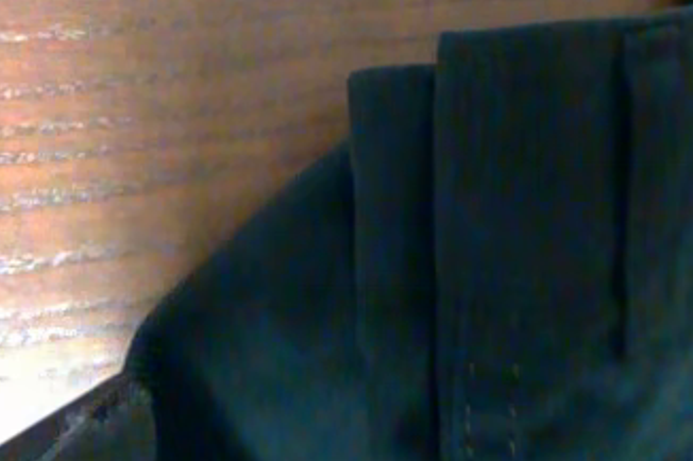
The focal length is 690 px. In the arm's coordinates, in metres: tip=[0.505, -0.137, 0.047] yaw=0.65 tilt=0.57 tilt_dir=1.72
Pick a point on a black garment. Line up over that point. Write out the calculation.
Black garment: at (426, 275)
Spot straight below the gripper: (386, 387)
Error right in the image ~ 0.005 m
Error up in the image ~ 0.019 m
Image right, in the arm's axes = (cos(yaw), sin(yaw)) = (cos(0.65), sin(0.65)) = (0.796, 0.605)
Image up, in the arm's axes = (-sin(yaw), cos(yaw)) = (-0.605, 0.796)
Move = error right * image right + error up * image up = 0.005 * (0.796, 0.605) + 0.019 * (-0.605, 0.796) = (-0.008, 0.018) m
New position = tip + move = (0.505, -0.137) + (-0.008, 0.018) = (0.497, -0.119) m
Length of the move = sqrt((-0.008)**2 + 0.018**2) = 0.01970 m
Lined up to begin with (within 0.02 m)? 0.01970 < 0.02, so yes
